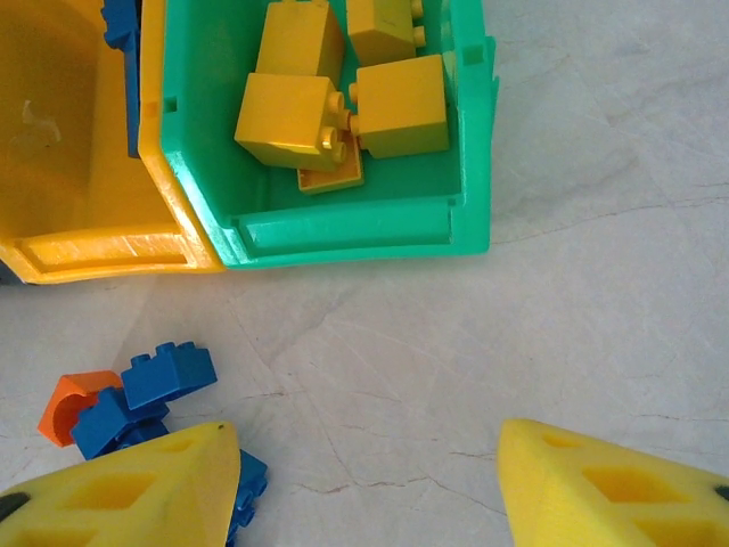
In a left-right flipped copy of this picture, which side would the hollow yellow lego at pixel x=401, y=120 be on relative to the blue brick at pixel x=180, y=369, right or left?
Left
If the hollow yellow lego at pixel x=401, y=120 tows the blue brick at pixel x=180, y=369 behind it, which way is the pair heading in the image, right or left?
Right
